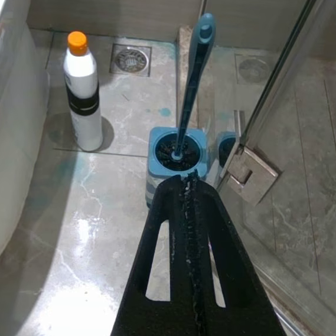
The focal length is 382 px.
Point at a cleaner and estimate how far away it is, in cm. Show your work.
Position in the image: (81, 93)
Edges: (66, 93), (98, 88)
Apparent size = sqrt((98 - 66)^2 + (93 - 88)^2) = 32 px
Real size ≈ 5.9 cm
Distance = focal length * real size / apparent size = 382 * 5.9 / 32 = 70.4 cm
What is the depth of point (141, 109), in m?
0.913
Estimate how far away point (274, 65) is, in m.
0.384
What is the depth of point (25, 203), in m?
0.784
